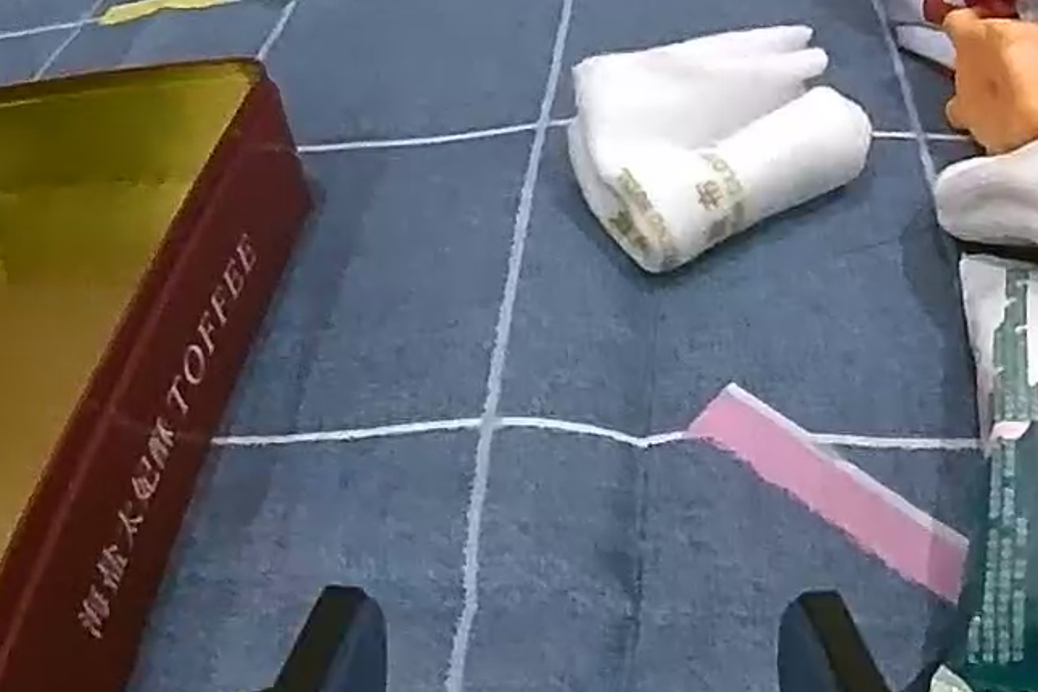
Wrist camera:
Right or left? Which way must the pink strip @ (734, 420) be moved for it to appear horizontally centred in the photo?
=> Left
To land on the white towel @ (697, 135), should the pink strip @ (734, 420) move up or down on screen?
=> Up
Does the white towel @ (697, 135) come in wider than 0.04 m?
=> Yes
